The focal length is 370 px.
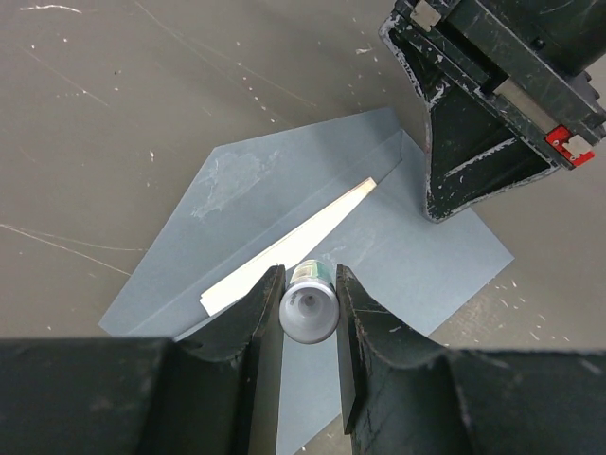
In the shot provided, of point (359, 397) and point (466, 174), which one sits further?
point (466, 174)

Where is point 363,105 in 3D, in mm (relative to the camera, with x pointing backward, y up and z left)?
(-250, 83, -37)

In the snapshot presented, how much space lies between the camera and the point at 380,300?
222 millimetres

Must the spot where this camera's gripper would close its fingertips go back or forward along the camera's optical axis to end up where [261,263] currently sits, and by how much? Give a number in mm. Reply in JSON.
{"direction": "forward", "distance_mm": 73}

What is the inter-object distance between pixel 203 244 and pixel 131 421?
0.196m

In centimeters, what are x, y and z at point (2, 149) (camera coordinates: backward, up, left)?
(-23.3, 5.0, 19.4)

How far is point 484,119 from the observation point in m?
0.171

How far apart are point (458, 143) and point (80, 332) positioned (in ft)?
0.763

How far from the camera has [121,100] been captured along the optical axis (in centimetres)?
24.3

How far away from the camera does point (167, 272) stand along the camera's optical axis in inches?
8.65

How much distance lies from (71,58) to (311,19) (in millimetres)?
167

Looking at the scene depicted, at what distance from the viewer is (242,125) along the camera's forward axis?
0.798 feet

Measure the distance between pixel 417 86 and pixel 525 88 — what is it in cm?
4.3

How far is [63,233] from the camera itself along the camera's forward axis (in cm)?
22.3

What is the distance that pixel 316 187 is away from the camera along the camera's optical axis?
233mm

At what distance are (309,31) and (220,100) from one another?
0.082 metres

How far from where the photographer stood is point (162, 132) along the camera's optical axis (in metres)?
0.240

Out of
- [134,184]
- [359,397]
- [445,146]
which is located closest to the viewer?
[359,397]

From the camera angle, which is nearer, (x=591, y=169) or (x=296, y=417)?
(x=296, y=417)

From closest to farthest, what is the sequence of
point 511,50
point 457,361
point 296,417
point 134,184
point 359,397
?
1. point 457,361
2. point 359,397
3. point 511,50
4. point 296,417
5. point 134,184

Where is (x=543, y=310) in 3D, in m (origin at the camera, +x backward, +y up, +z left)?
(-0.227, -0.051, -0.146)

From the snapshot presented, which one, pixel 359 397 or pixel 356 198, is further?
pixel 356 198

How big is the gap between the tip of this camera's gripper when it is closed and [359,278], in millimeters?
81

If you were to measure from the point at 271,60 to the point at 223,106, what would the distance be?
4.7 cm

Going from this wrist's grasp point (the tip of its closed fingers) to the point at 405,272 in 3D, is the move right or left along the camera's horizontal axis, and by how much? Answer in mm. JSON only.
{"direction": "right", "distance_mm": 59}

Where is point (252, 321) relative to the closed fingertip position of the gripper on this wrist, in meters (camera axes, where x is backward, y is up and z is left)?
(0.060, -0.003, 0.014)

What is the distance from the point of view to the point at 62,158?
0.765ft
